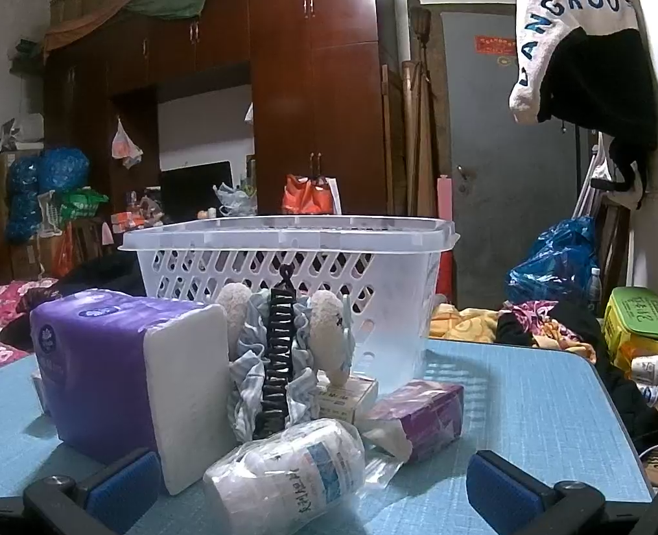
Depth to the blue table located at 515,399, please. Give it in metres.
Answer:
approximately 0.348 m
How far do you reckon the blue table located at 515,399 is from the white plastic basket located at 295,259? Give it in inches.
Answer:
approximately 7.9 in
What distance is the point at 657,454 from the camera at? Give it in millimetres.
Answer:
approximately 732 mm
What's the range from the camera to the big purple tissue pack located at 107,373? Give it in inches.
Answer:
approximately 8.9 in
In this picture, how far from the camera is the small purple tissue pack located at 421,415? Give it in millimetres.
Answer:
approximately 262 mm
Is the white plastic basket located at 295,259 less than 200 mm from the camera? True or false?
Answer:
false
